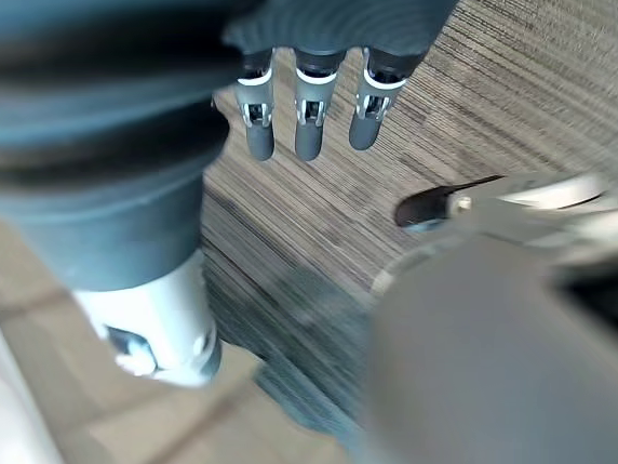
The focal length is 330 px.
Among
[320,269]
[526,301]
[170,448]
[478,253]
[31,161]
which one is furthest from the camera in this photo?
[320,269]

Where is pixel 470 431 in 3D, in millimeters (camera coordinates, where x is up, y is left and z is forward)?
(-67, -54, 112)

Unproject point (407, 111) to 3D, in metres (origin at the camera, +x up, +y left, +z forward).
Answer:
(0.219, -0.179, 0.611)

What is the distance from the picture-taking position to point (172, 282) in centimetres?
10.4

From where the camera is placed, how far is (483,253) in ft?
0.540

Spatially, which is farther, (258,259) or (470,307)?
(258,259)

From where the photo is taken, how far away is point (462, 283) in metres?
0.157

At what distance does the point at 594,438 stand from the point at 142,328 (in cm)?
14.9

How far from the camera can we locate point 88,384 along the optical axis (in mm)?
454

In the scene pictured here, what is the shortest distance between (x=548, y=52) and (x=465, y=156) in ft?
0.610

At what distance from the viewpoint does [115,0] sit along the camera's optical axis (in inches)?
1.69

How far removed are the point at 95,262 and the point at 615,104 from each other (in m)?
0.694

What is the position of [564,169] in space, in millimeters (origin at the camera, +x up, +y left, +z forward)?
(99, -403, 542)

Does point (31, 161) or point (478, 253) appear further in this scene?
point (478, 253)

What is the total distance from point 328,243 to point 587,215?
1.762ft

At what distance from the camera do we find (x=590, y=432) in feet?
0.320

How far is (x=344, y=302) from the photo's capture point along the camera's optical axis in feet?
2.363

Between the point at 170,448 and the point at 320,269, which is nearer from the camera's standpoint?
the point at 170,448

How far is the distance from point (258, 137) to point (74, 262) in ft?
0.338

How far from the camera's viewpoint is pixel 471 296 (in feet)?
0.489

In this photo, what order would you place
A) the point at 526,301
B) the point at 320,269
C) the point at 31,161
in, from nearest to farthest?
the point at 31,161 → the point at 526,301 → the point at 320,269

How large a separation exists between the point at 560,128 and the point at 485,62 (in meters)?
0.157

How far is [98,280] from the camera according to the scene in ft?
0.292
